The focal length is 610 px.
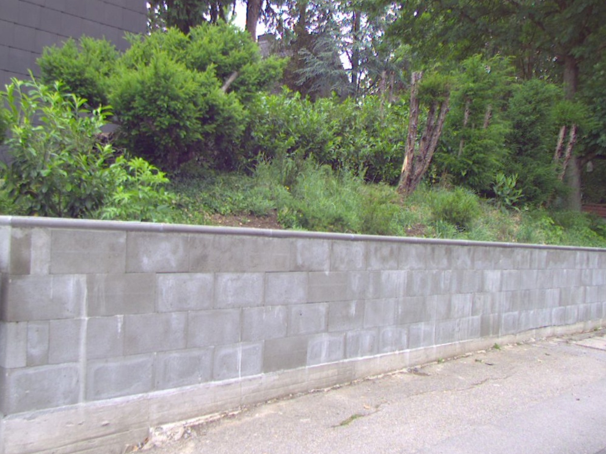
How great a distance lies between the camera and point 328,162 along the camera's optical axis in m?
9.92

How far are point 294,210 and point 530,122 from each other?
8.66m

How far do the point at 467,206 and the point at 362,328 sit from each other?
4.89m

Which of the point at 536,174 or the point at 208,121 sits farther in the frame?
the point at 536,174

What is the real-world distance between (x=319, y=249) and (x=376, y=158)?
7225 mm

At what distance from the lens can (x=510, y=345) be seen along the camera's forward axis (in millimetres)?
7527

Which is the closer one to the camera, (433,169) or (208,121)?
(208,121)

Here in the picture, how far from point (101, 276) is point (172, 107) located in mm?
2912

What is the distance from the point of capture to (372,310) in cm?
559

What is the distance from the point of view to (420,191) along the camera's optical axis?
36.3 ft

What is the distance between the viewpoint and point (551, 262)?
8495 millimetres

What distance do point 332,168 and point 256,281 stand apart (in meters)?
5.72

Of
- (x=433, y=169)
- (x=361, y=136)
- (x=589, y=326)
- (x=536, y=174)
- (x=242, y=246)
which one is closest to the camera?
(x=242, y=246)

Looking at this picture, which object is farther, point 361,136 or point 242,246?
point 361,136

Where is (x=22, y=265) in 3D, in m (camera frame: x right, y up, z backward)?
(-1.53, -0.20, -3.15)

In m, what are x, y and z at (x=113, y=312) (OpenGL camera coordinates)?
(-1.16, -0.50, -3.60)

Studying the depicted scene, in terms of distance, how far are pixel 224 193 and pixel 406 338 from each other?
2.62m

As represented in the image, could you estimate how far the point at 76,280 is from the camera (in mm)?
3415

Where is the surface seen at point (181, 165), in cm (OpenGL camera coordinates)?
(-159, 78, -782)

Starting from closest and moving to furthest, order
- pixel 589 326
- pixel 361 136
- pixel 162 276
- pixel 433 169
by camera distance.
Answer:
pixel 162 276
pixel 589 326
pixel 361 136
pixel 433 169

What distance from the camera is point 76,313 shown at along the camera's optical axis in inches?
134

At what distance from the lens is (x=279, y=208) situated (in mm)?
7352

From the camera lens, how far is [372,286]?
5574 millimetres
